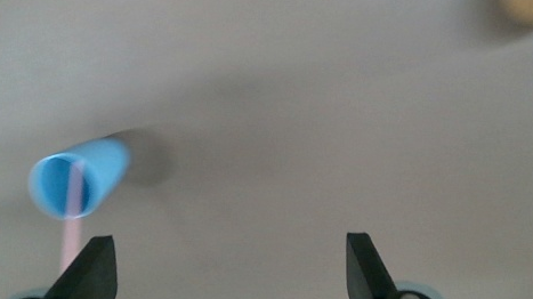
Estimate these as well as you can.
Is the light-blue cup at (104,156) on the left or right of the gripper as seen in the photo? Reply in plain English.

The side of the gripper that the light-blue cup at (104,156) is on is the left.

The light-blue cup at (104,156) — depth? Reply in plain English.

Relative to the camera, the light-blue cup at (104,156) sits at a depth of 0.531 metres.

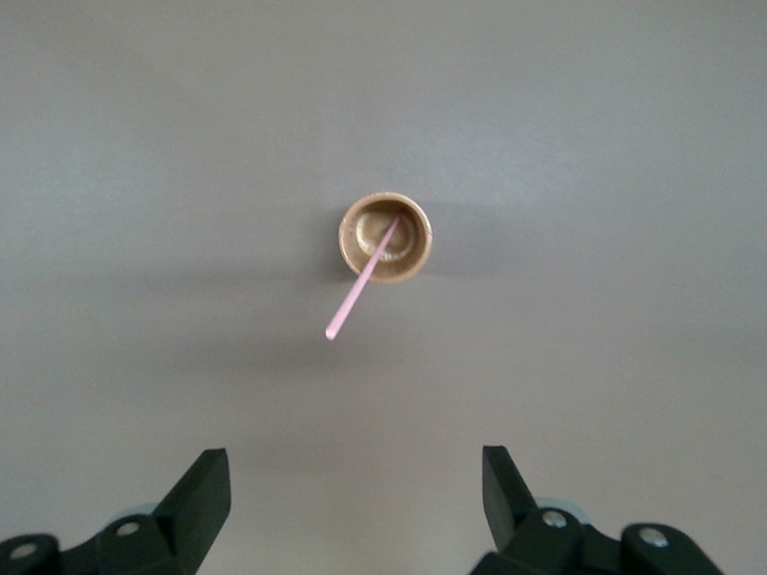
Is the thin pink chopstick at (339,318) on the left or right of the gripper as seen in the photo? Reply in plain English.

The side of the gripper that the thin pink chopstick at (339,318) is on is the left.

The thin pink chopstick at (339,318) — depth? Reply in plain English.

Relative to the camera, the thin pink chopstick at (339,318) sits at a depth of 0.363 metres.

